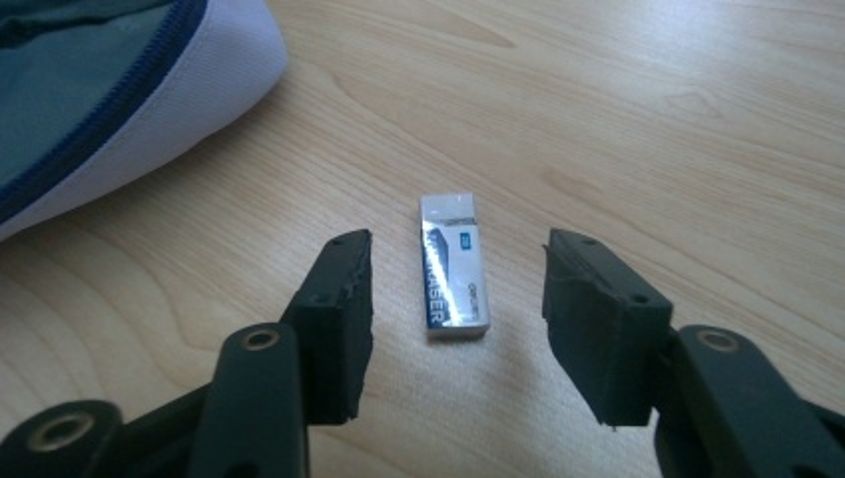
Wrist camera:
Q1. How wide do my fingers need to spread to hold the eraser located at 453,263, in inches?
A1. 0.7 in

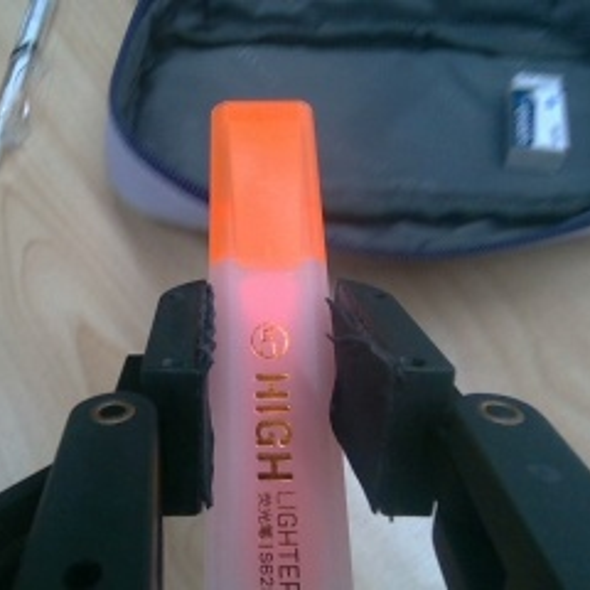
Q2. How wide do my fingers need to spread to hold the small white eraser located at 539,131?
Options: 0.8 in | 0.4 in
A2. 0.8 in

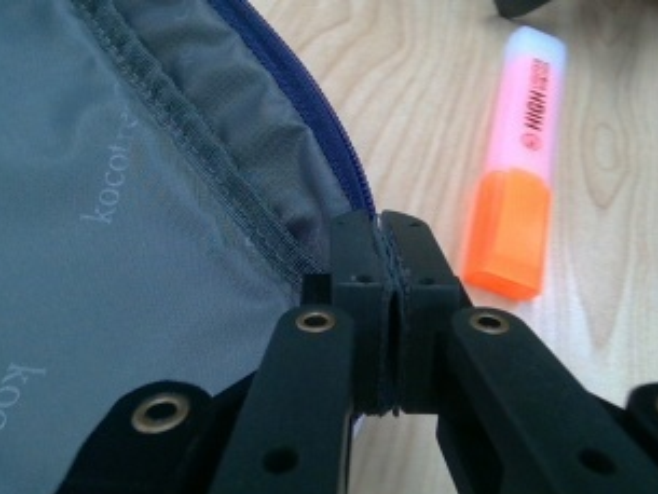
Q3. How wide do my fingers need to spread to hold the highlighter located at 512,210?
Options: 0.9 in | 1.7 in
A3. 0.9 in

